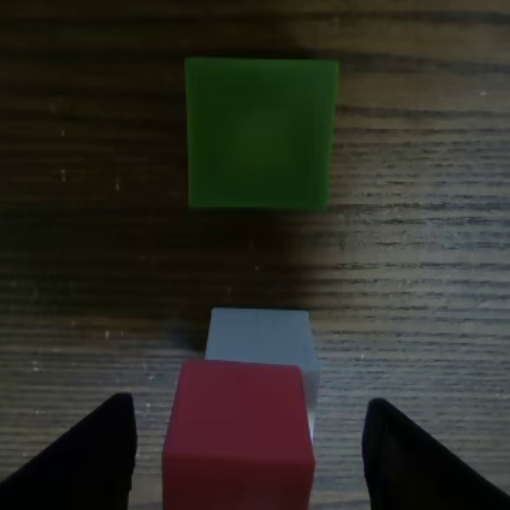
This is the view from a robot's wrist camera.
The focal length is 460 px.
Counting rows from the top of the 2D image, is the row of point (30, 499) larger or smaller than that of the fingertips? The row number is larger for point (30, 499).
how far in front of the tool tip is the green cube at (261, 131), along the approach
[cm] About 1.6 cm along the axis.
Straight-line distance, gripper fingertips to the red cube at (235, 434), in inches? Around 0.7 in, I'd say.
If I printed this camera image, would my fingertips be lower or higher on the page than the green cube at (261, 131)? The fingertips are lower in the camera image.
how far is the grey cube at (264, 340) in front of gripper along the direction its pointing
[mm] Approx. 19 mm.
